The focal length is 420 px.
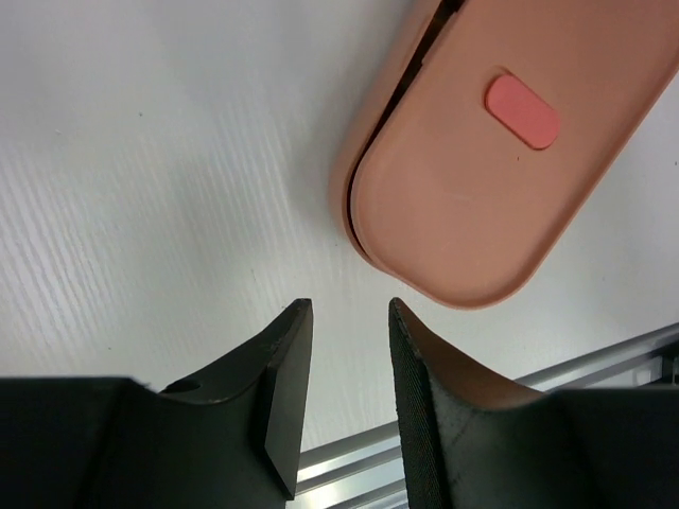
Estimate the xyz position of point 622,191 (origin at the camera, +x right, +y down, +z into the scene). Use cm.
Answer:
(18.5, -4.3, 27.4)

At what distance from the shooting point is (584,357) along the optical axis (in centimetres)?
30.9

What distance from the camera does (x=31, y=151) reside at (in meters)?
0.184

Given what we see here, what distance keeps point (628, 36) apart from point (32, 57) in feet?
0.865

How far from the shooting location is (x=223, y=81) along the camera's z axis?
0.196 metres

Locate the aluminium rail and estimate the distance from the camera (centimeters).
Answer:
(594, 366), 31.4 centimeters

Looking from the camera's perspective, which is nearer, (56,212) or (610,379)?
(56,212)

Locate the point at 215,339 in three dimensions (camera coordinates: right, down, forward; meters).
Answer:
(-0.072, 0.047, 0.231)

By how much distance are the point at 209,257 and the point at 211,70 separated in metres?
0.091

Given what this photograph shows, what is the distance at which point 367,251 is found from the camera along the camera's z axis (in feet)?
0.608

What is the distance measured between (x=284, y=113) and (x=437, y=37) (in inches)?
3.15

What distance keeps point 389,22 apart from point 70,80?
0.495 ft

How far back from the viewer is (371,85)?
0.213 meters

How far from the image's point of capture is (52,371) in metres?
0.213

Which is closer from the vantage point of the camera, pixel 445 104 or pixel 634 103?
pixel 445 104

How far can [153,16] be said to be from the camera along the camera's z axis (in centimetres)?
18.1

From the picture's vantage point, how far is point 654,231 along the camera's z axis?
0.291 meters
